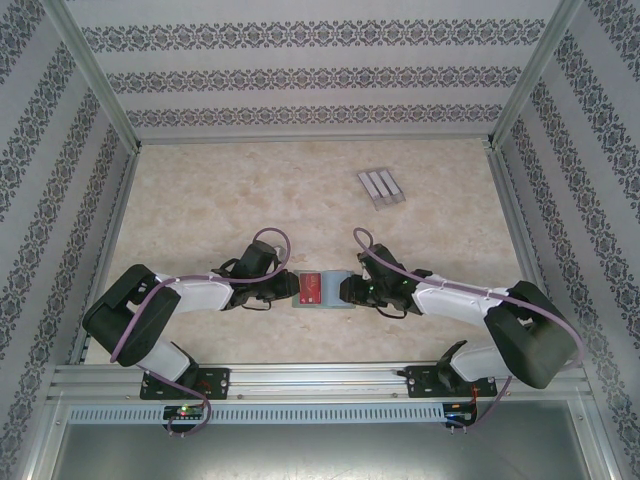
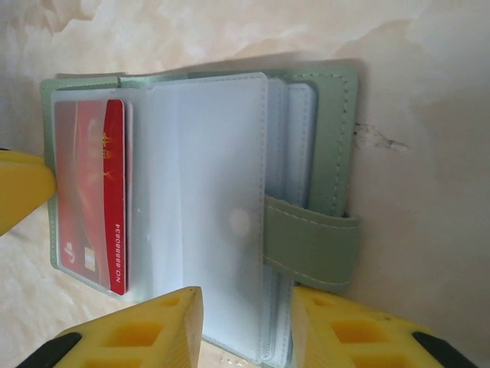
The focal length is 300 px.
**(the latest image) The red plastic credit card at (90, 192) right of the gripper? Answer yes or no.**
No

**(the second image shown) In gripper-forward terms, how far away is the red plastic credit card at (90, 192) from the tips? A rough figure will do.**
~2 in

